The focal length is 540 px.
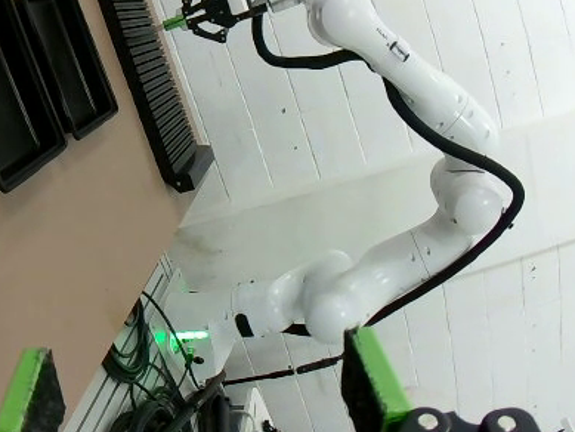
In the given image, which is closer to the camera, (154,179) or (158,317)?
(154,179)

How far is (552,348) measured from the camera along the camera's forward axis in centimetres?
250.1

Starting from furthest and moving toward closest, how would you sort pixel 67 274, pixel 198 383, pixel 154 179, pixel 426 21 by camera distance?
1. pixel 426 21
2. pixel 198 383
3. pixel 154 179
4. pixel 67 274

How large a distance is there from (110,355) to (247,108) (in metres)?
1.39

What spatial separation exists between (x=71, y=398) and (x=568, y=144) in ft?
6.96

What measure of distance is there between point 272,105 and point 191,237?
643 mm

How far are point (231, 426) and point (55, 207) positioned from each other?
81.8cm

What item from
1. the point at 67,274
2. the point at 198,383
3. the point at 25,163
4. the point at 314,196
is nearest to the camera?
the point at 25,163

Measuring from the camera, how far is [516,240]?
218.9 cm

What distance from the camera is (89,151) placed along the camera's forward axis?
0.63 meters

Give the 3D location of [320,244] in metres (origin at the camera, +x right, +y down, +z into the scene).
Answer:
(0.134, 0.118, 2.181)

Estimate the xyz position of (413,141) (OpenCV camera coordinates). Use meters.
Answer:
(0.503, -0.289, 2.074)

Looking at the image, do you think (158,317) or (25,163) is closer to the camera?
(25,163)

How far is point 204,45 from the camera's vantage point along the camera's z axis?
194.8 centimetres

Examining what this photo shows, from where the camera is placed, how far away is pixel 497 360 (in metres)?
2.54

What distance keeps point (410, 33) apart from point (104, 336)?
5.628 feet

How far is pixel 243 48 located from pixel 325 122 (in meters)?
0.43

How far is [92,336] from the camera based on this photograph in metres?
0.55

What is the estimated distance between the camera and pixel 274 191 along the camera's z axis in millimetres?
2160

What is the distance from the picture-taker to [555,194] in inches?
82.33

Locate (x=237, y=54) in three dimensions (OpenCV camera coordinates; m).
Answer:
(-0.183, -0.614, 1.961)

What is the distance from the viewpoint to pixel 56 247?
1.703 feet

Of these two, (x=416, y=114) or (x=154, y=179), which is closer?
(x=154, y=179)
